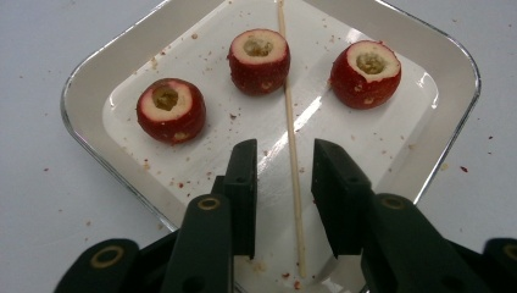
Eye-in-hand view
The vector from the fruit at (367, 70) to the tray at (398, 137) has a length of 3.5 cm.
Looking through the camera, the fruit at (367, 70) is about 12.2 cm away.
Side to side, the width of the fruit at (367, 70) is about 3.1 cm.
